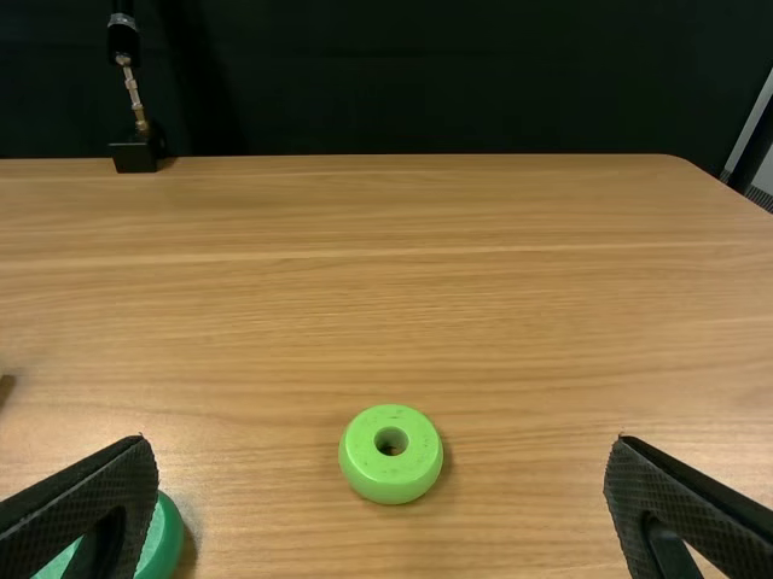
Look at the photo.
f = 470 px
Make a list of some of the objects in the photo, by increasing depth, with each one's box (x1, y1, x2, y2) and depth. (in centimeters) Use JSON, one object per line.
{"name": "teal green round object", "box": [33, 492, 184, 579], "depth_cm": 19.4}
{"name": "teal green round object", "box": [338, 404, 443, 504], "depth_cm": 24.6}
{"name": "black metal stand", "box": [107, 0, 165, 172], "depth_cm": 53.4}

